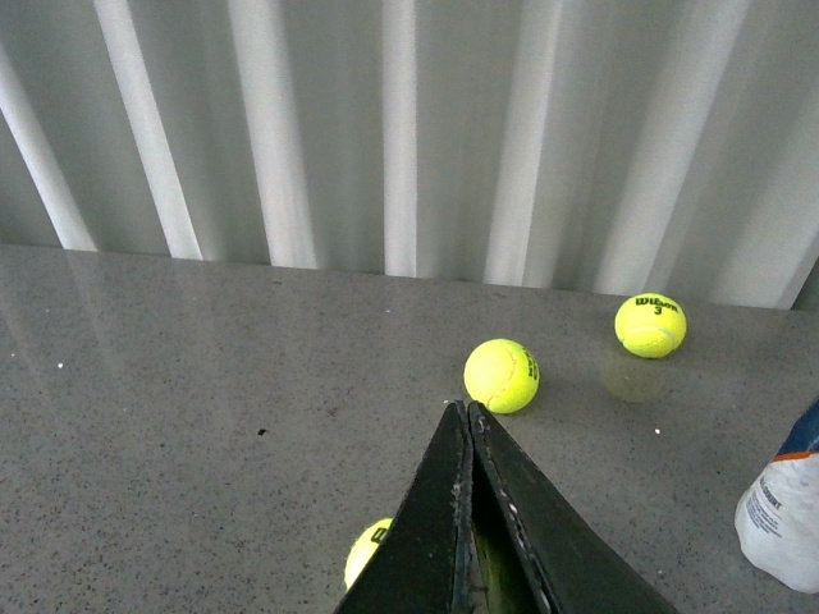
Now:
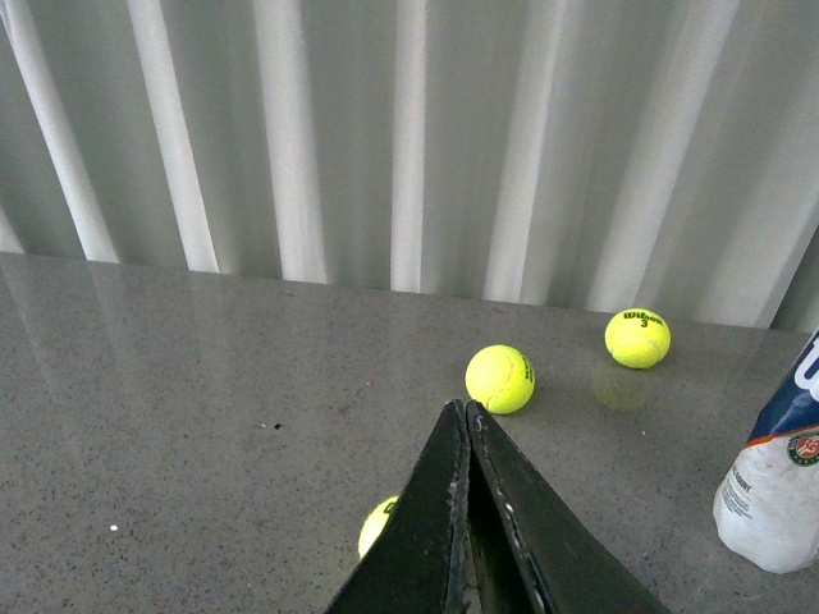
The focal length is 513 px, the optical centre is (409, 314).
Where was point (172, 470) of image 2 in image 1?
[146, 484]
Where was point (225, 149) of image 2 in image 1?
[202, 126]
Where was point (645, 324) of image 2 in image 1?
[659, 311]
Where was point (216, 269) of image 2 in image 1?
[200, 256]
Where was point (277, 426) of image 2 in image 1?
[261, 432]
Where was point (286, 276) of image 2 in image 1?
[273, 262]
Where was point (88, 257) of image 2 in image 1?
[65, 246]
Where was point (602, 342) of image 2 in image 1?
[611, 329]
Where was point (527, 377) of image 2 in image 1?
[531, 375]
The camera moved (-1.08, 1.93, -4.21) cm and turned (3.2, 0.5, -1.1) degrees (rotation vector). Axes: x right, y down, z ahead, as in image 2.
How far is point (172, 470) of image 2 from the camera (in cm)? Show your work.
Match in image 1: (146, 484)
Lens distortion: small
Without the rotation = (146, 484) rotated by (-3.2, -0.5, 1.1) degrees = (131, 512)
Parallax in y = 512 - 470 = 42 px
Pixels from centre = 512 - 314 = 198 px
Depth = (focal length × move down - pixels from centre × move ahead) / parallax = (513 × 1.93 - 198 × (-4.21)) / 42 = (990.09 - (-833.58)) / 42 = 1823.67 / 42 = 43.4 cm
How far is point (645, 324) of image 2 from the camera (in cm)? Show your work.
Match in image 1: (659, 311)
Lens distortion: small
Without the rotation = (659, 311) rotated by (-3.2, -0.5, 1.1) degrees = (654, 344)
Parallax in y = 344 - 324 = 20 px
Pixels from centre = 344 - 314 = 30 px
Depth = (focal length × move down - pixels from centre × move ahead) / parallax = (513 × 1.93 - 30 × (-4.21)) / 20 = (990.09 - (-126.3)) / 20 = 1116.39 / 20 = 55.8 cm
